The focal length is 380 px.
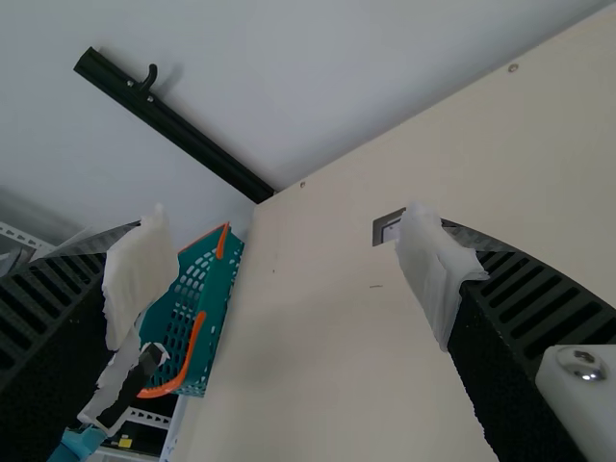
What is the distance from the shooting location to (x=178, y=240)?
1.227m

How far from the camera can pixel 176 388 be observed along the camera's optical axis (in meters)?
0.696

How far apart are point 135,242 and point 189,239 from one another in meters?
1.164

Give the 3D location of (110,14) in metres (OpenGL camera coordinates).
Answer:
(-0.351, 0.381, -0.660)

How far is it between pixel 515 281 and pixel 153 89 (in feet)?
2.765

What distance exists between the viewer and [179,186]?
3.307 ft

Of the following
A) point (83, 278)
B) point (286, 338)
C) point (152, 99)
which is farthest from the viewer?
point (152, 99)

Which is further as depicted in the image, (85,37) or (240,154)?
(240,154)

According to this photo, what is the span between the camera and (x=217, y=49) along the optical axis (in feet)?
2.244

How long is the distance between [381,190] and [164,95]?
0.497 metres

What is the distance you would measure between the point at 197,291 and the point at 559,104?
85.2 cm

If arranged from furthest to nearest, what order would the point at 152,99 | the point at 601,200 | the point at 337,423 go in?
the point at 152,99
the point at 337,423
the point at 601,200

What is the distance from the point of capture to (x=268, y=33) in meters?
0.646

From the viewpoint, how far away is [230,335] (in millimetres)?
735

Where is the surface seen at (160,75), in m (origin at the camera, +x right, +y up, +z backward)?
(-0.295, 0.307, -0.744)

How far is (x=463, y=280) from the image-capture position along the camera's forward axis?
0.087 metres

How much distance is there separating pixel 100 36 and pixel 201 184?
39.3 centimetres

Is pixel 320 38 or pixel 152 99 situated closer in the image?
pixel 320 38

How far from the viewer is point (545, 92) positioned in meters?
0.497

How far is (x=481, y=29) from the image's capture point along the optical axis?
0.585 metres

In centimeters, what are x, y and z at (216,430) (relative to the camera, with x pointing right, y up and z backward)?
(-15.4, -33.2, -62.3)

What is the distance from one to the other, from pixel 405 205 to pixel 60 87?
762 millimetres
